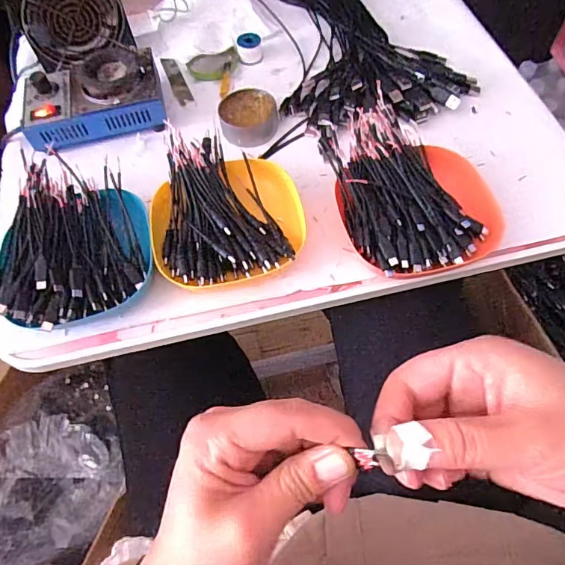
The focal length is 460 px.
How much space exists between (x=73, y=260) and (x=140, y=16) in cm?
40.1

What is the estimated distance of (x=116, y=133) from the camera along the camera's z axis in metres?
0.52

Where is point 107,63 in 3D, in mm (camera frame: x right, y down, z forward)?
(-191, -239, 505)

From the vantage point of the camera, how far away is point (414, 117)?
500 millimetres

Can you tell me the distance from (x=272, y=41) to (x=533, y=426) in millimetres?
555

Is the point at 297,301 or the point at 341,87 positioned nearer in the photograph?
the point at 297,301

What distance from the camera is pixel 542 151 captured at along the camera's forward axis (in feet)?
1.55

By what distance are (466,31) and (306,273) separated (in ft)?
1.29

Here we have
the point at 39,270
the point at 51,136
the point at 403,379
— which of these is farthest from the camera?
the point at 51,136

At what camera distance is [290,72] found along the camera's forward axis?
1.863ft

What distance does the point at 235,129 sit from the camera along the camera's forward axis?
499mm

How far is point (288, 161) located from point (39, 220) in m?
0.25

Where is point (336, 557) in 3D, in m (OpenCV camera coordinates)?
(0.035, 0.175, 0.296)

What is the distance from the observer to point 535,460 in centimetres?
18.9

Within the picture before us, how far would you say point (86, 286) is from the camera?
1.295 ft

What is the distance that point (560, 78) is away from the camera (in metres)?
0.91

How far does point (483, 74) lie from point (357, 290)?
1.037 ft

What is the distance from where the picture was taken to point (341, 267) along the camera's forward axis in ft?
1.40

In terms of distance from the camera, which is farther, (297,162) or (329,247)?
(297,162)

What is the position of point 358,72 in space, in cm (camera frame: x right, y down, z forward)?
(8.6, -23.9, 52.6)

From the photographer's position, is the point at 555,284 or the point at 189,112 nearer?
the point at 189,112

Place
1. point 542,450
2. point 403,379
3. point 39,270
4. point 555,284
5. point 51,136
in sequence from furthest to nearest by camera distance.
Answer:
point 555,284 → point 51,136 → point 39,270 → point 403,379 → point 542,450

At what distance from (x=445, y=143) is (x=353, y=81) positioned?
0.12 metres
